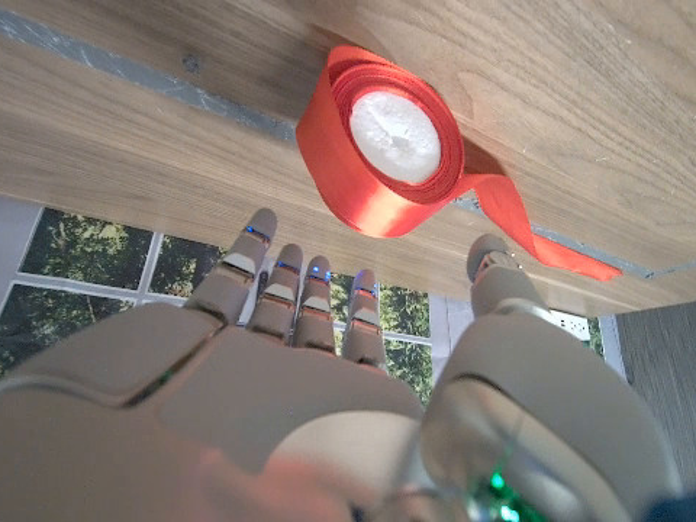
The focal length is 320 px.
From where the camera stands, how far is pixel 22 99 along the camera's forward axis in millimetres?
250

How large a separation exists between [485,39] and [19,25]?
26.2cm

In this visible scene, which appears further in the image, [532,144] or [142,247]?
[142,247]

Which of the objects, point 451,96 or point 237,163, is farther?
point 237,163

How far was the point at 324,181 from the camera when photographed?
183 mm

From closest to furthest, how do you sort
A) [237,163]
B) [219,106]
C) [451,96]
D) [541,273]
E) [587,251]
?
1. [451,96]
2. [219,106]
3. [237,163]
4. [587,251]
5. [541,273]

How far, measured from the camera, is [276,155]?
282mm

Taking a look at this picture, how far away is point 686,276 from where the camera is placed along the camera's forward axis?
448mm

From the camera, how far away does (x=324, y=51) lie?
194 millimetres

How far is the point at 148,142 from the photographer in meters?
0.280

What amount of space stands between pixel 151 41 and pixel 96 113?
0.094 m

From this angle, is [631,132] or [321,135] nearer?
[321,135]

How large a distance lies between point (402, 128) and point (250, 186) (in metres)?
0.187

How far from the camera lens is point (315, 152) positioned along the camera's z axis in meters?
0.178

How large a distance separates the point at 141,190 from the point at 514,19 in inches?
13.98

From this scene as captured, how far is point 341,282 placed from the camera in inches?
21.09

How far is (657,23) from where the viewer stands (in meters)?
0.161

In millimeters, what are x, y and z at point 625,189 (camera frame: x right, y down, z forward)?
(256, -61, 282)

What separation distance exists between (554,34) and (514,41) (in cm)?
2.0

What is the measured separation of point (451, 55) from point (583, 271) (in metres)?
0.397

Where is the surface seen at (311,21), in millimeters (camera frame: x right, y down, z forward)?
(-19, -119, 179)

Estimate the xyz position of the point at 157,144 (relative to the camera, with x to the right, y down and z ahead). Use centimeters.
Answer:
(-15.7, -8.9, 28.1)

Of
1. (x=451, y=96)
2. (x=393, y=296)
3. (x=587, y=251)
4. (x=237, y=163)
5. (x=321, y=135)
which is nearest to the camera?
(x=321, y=135)
